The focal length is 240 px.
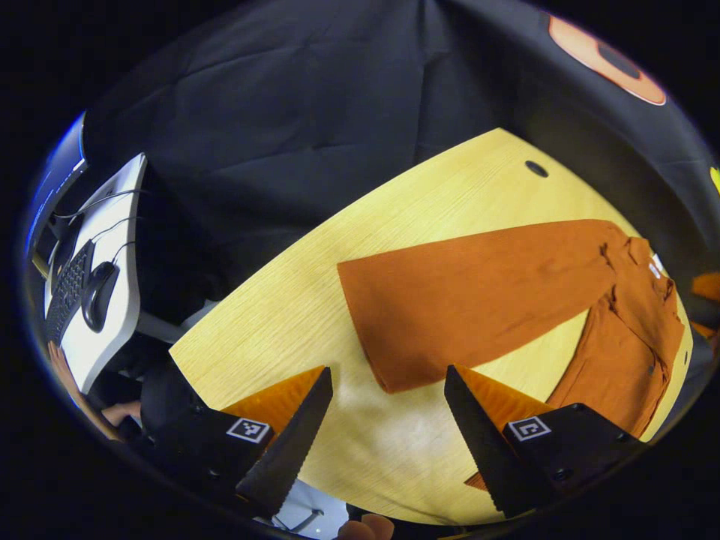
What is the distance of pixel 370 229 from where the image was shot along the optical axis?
235mm

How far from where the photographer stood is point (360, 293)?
20.0 centimetres

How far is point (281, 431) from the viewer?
71 millimetres

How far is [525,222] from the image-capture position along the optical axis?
24.7 cm

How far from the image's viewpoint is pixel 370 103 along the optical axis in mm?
442

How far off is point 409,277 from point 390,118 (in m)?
0.516

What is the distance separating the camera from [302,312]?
0.191m

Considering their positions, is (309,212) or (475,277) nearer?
(475,277)

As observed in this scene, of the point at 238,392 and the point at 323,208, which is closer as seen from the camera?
the point at 238,392

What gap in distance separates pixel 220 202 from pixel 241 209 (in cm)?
8.5

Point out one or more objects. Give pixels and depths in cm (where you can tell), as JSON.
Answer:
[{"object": "black cloth wall", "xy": [289, 98]}, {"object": "black keyboard", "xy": [70, 285]}, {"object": "desk", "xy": [394, 224], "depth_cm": 23.9}, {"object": "white side table", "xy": [117, 301]}]

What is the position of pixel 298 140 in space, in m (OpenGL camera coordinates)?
(-0.171, 0.376, -0.523)

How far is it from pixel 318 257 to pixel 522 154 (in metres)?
0.445

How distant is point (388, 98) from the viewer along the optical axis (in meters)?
0.427

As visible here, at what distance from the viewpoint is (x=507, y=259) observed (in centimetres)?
21.7

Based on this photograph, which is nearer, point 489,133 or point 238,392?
point 238,392

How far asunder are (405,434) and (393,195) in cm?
27.0

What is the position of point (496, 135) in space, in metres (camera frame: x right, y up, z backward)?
(0.276, 0.332, -0.371)
